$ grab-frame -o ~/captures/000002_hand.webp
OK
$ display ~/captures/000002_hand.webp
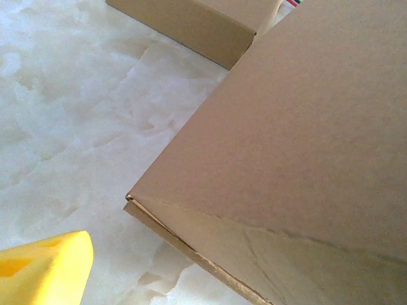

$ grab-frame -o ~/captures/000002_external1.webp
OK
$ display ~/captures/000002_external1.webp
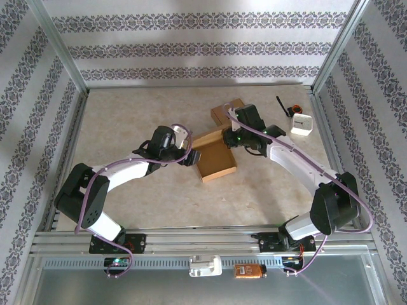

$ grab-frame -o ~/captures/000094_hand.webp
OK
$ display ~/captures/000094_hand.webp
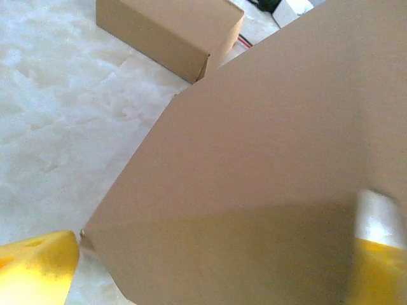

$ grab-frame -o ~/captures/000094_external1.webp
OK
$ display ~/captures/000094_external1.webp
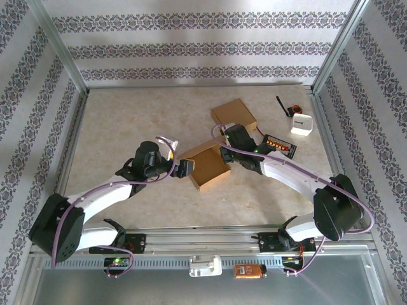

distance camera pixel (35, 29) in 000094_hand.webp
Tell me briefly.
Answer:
That's 11.2 inches.
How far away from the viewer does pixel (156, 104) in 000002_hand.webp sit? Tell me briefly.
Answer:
I'd estimate 8.7 inches.
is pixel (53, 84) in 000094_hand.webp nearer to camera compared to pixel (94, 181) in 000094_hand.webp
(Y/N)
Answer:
N.
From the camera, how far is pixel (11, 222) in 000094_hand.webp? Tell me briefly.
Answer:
It's about 7.2 inches away.
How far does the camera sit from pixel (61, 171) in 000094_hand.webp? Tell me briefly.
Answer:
8.4 inches or so.
